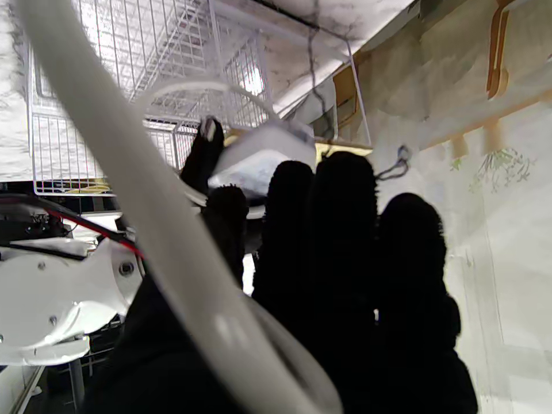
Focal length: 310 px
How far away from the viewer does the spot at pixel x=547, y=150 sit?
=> 45.7 cm
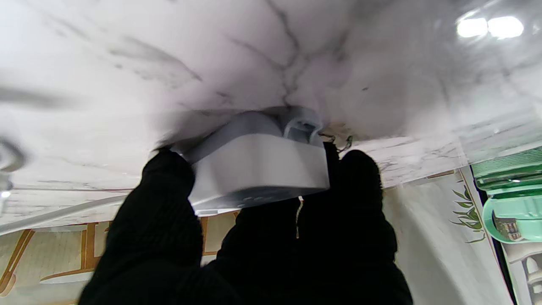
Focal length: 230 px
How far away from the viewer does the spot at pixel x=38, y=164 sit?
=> 10.7 cm
